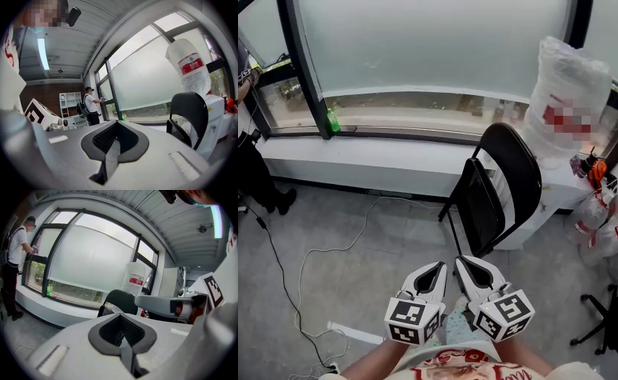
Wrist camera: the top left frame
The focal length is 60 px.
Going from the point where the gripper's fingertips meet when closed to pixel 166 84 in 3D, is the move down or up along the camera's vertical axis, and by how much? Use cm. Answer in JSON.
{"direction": "up", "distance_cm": 19.6}

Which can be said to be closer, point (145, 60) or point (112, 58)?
point (145, 60)

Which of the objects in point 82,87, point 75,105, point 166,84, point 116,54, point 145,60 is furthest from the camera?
point 82,87

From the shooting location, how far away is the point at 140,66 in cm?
101.6

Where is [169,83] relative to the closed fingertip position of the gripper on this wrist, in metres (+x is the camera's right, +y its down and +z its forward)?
(0.827, -0.217, 0.606)

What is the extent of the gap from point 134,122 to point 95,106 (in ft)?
3.59

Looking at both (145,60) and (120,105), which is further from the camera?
(120,105)

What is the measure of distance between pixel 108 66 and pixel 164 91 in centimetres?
157.6

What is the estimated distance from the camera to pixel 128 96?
1.31 m

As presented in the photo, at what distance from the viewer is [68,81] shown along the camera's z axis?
6.843ft

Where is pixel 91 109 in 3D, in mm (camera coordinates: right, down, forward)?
(-686, 415, 1376)

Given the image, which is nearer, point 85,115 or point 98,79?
point 85,115

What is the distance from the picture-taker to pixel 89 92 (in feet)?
5.13

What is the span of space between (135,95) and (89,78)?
197.0 cm

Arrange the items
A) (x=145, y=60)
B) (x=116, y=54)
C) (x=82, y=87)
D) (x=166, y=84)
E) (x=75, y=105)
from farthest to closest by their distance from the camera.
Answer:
(x=82, y=87)
(x=75, y=105)
(x=116, y=54)
(x=145, y=60)
(x=166, y=84)

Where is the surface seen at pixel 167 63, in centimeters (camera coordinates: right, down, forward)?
(80.1, -49.0, 68.3)

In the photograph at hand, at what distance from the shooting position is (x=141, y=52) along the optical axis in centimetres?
95.2

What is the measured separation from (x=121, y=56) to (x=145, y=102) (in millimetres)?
1278

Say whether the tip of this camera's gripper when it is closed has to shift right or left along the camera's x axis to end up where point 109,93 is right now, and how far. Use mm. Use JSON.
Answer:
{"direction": "left", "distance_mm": 282}

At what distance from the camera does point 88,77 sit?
88.31 inches

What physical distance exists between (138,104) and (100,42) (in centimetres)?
192.3

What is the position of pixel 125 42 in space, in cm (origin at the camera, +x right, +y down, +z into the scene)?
(18.5, -134.6, 118.8)

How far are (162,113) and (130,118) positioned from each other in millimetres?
749

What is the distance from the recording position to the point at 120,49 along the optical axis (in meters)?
1.36

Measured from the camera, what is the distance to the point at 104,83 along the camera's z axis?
78.74 inches

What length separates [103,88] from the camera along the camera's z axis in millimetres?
2088

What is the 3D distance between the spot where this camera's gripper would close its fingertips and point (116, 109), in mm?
1427
